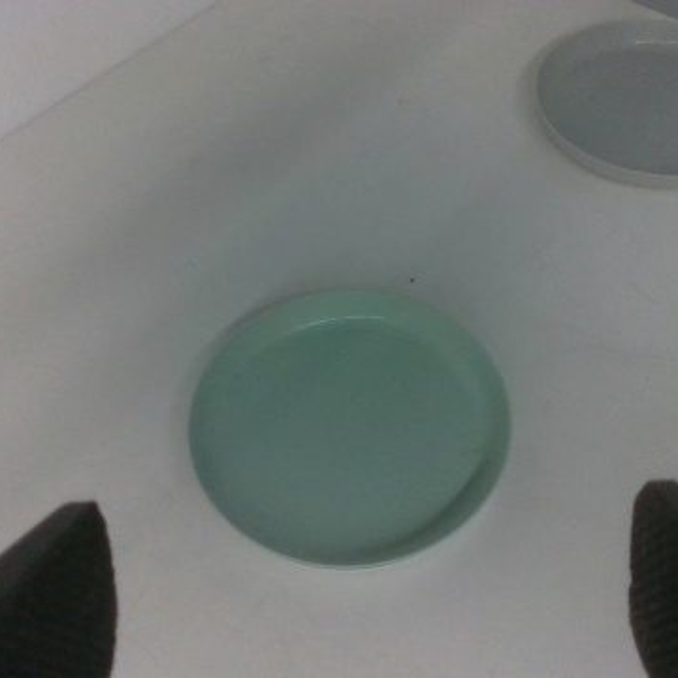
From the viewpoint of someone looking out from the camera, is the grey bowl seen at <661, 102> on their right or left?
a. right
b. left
a. right
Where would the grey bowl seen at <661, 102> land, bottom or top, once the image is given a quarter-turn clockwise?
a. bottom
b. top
a. bottom
